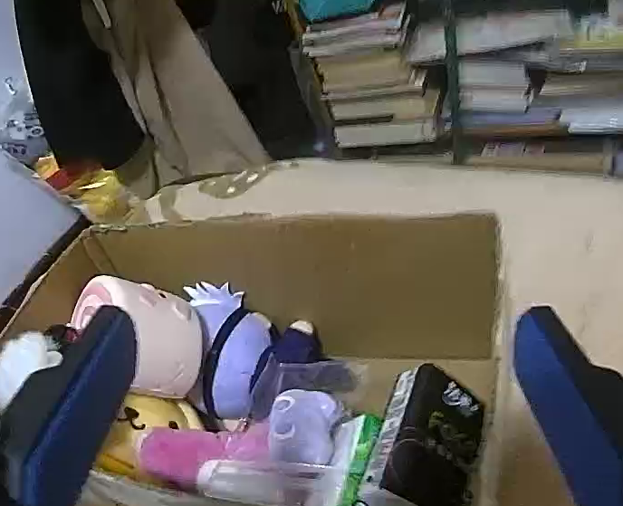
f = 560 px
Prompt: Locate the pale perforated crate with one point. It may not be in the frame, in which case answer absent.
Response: absent

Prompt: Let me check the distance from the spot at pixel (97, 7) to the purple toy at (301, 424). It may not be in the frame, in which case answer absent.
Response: Roughly 0.907 meters

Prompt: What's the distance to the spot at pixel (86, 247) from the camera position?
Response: Roughly 0.325 meters

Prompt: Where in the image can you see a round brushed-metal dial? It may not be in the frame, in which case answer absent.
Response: absent

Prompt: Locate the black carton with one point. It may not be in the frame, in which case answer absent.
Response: (433, 442)

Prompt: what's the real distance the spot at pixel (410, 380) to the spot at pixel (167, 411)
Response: Roughly 0.139 meters

